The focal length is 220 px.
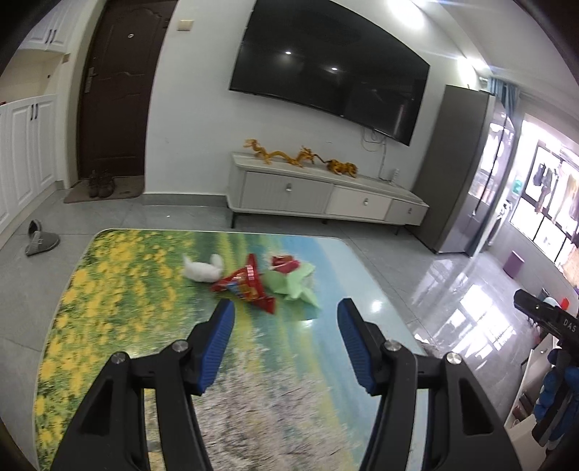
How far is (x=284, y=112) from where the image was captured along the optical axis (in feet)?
4.247

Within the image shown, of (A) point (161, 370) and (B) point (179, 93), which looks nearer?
(A) point (161, 370)

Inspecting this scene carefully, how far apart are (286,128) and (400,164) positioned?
1201 millimetres

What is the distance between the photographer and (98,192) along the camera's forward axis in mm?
1240

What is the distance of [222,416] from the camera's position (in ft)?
0.575

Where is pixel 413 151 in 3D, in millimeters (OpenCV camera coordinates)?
(1254, -920, 1803)

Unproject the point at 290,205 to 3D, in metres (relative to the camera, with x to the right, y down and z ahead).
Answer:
(0.026, -0.248, 1.400)

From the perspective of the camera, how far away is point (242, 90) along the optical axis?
106.9 cm

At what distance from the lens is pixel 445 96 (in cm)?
145.0

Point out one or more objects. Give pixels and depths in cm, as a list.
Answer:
- table (119,290): 26.4 cm
- red wrapper (246,286): 29.3 cm
- white wad (202,270): 31.6 cm

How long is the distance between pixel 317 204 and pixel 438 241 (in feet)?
4.399

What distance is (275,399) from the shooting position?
0.208m

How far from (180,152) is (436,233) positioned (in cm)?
229.2

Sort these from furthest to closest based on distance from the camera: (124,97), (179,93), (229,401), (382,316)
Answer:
1. (124,97)
2. (179,93)
3. (382,316)
4. (229,401)

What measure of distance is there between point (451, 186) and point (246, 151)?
6.048 ft

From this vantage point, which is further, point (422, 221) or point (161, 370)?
point (422, 221)

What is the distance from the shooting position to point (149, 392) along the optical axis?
0.552ft

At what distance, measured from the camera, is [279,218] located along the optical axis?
1626mm
